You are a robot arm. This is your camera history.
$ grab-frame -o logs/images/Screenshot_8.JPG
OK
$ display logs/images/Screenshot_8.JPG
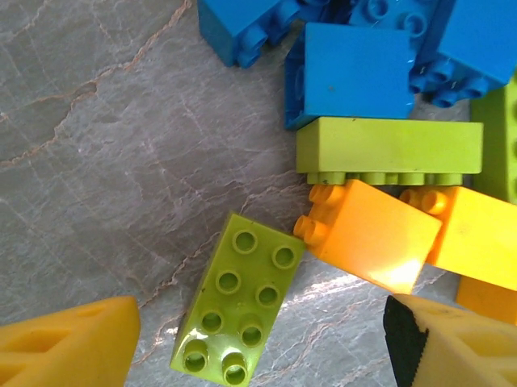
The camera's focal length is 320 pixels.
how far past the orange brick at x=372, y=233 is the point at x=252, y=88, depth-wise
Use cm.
2.3
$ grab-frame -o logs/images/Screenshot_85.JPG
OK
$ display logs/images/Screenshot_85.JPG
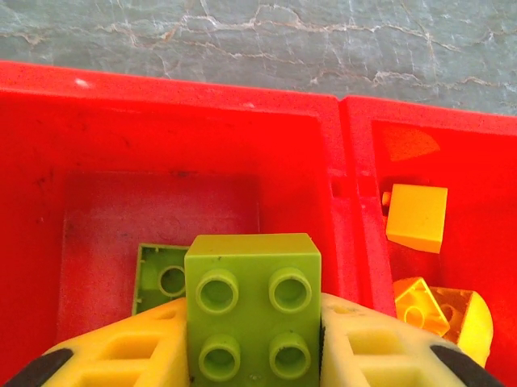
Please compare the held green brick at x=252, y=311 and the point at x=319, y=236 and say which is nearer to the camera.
held green brick at x=252, y=311
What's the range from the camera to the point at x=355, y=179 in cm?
10.8
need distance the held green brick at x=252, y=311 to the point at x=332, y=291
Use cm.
3.8
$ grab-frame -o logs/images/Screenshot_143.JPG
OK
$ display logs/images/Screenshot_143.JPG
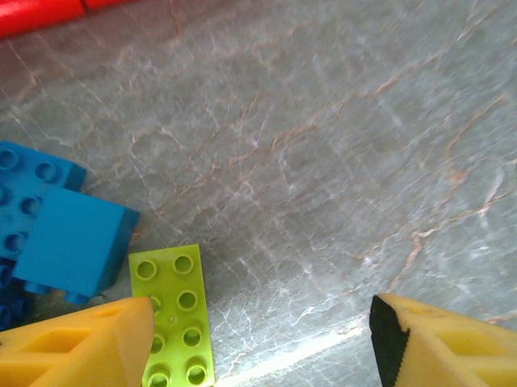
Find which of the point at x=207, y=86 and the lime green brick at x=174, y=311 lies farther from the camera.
point at x=207, y=86
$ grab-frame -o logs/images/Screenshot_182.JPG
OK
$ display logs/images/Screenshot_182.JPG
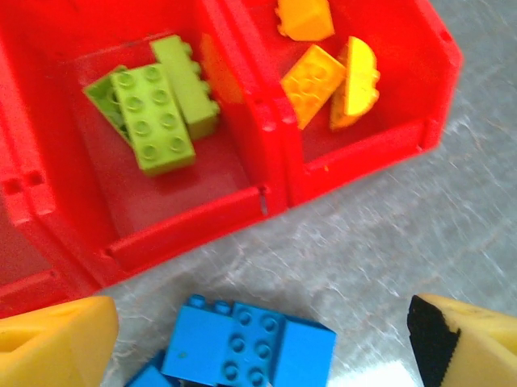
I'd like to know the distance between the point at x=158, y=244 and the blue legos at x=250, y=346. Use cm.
8.5
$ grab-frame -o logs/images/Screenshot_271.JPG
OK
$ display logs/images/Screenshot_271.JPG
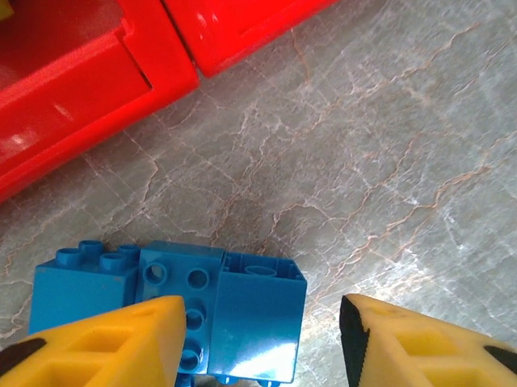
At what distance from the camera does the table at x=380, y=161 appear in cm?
14.3
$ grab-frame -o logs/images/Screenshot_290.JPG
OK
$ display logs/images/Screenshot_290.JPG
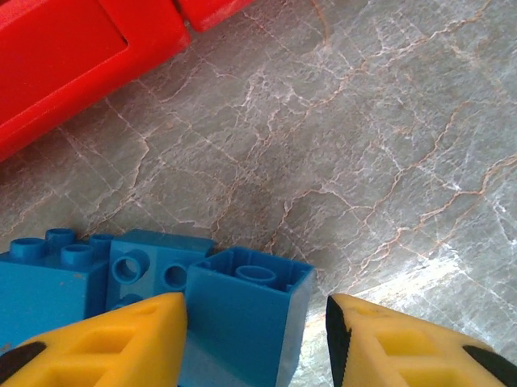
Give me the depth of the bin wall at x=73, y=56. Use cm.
7.9
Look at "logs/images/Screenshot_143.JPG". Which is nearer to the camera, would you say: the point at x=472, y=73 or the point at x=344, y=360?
point at x=344, y=360
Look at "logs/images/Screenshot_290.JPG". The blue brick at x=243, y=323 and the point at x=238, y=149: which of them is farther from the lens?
point at x=238, y=149
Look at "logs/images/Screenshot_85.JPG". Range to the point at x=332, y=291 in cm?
10.3
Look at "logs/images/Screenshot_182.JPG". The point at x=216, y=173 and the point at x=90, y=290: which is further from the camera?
point at x=216, y=173
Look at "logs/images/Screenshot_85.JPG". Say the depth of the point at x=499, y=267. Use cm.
16.8
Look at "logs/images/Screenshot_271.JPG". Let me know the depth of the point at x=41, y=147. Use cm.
10.2
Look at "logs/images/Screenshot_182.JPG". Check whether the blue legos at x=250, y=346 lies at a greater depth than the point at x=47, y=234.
yes
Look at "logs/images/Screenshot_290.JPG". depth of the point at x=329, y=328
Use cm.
9.0
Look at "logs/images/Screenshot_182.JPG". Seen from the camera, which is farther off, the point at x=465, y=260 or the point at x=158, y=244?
point at x=465, y=260
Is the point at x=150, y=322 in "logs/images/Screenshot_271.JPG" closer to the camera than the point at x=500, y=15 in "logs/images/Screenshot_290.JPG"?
yes
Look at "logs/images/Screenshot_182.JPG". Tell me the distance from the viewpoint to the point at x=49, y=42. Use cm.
20.4
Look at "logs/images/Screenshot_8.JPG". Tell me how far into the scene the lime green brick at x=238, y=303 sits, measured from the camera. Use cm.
12.2
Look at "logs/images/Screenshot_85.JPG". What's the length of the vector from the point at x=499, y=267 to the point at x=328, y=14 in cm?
19.2
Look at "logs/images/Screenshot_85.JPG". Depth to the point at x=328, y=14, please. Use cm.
22.2
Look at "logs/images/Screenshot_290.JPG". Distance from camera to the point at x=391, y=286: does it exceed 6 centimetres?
yes
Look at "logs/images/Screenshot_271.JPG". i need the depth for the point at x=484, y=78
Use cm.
14.3
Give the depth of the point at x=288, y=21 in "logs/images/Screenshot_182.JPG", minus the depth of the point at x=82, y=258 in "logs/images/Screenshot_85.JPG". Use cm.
9.7
